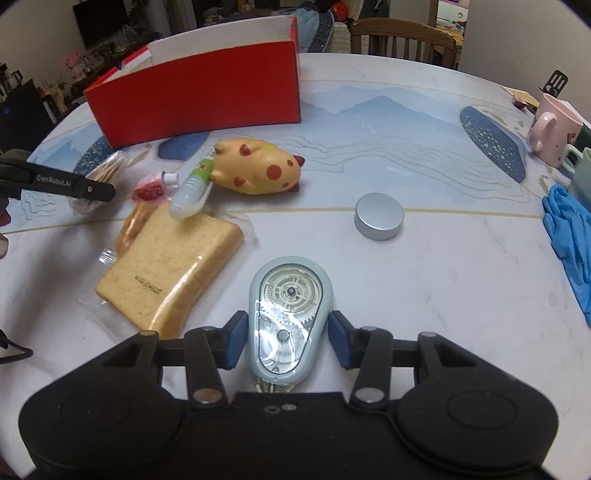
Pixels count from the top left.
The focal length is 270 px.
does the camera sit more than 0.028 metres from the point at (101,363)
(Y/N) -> Y
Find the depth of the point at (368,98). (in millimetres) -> 345 millimetres
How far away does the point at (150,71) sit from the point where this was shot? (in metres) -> 0.233 metres
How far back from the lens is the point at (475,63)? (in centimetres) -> 66.3 centimetres
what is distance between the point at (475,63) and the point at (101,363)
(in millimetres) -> 1205 millimetres
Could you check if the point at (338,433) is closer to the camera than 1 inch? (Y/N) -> N
